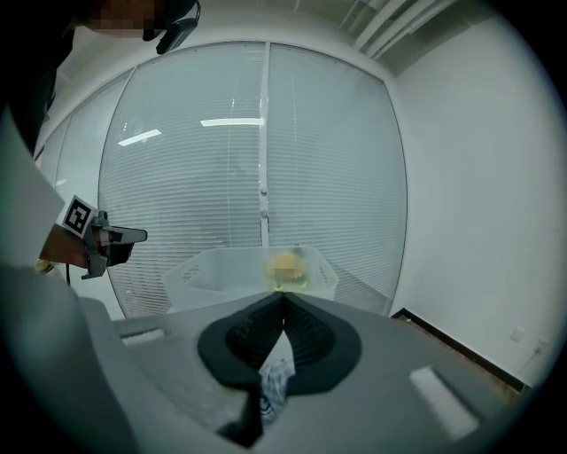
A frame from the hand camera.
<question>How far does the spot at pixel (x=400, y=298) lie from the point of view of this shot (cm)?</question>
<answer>95 cm.</answer>
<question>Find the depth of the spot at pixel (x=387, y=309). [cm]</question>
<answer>95 cm.</answer>
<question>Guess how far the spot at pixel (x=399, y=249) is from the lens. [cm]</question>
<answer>88 cm.</answer>
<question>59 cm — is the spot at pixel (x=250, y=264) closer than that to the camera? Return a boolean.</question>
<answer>True</answer>
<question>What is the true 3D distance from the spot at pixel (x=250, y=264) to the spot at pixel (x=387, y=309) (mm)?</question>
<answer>1363 mm.</answer>
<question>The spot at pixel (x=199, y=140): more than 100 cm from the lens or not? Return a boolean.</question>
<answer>False</answer>
